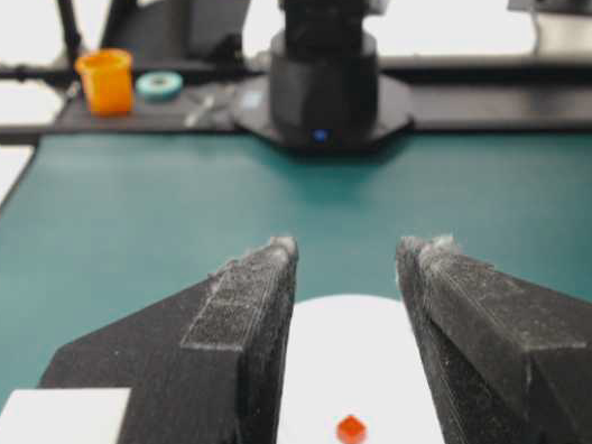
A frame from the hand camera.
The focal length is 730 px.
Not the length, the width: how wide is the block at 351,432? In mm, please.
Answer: 18 mm
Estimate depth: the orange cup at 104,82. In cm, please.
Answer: 73.9 cm
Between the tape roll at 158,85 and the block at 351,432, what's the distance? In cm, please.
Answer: 49.6 cm
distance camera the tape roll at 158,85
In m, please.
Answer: 0.796 m
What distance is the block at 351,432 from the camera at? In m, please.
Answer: 0.428 m
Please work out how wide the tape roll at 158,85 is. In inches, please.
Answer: 2.0 in
